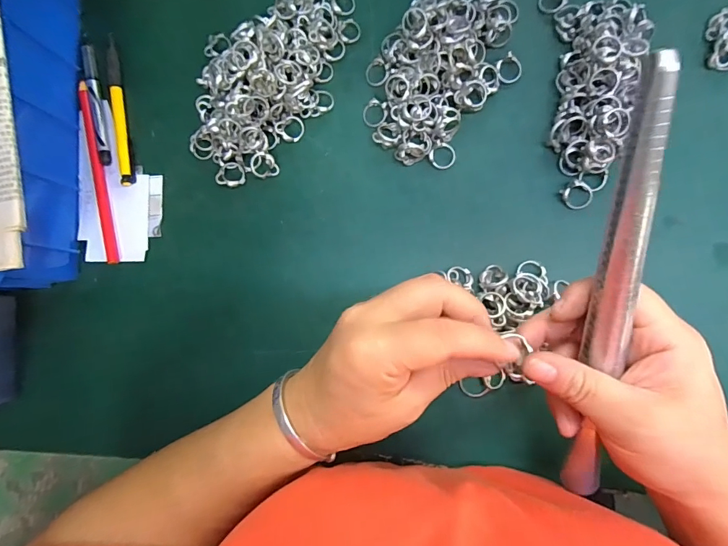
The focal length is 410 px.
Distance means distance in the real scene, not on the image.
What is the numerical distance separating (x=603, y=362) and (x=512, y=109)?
22.0cm

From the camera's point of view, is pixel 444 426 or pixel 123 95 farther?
pixel 123 95

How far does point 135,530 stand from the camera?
0.764 feet

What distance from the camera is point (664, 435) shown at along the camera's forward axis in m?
0.184

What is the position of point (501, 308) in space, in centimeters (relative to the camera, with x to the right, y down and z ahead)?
(10.0, 2.6, 29.6)

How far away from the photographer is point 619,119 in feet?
0.987

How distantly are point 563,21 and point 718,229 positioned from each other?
0.204 meters

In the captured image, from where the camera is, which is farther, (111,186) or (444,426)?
(111,186)

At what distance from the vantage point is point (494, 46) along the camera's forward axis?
1.103 ft

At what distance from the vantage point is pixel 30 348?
1.181ft

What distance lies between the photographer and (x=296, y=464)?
0.224 meters

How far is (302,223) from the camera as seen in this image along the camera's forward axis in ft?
1.116

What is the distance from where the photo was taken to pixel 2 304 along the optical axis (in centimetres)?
34.4

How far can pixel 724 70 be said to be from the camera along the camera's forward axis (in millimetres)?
318

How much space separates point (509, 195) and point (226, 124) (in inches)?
9.32

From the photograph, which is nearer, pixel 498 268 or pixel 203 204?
pixel 498 268

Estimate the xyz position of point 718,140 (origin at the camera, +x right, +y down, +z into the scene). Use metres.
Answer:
(0.275, -0.103, 0.313)

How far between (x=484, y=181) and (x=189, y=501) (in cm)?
30.0

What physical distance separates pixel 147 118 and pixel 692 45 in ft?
1.503

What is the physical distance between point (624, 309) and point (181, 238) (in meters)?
0.326

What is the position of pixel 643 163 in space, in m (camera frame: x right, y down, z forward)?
(0.113, -0.045, 0.164)
